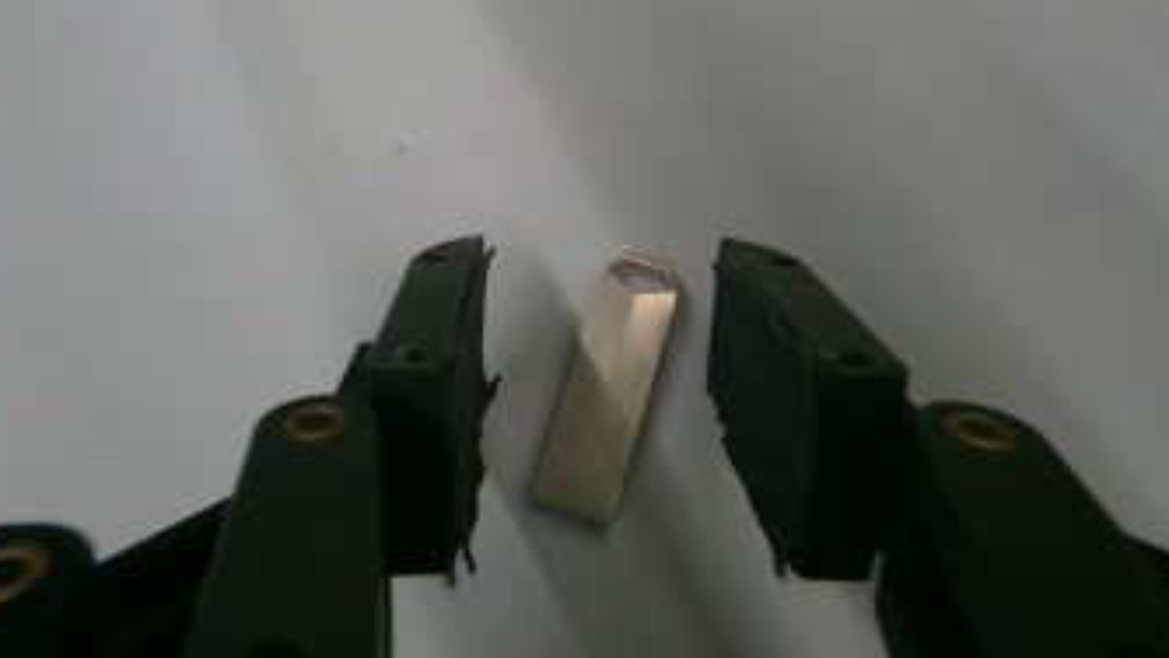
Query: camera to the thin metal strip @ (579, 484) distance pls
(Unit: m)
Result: 0.105 m
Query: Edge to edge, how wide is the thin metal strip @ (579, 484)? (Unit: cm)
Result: 1.2 cm
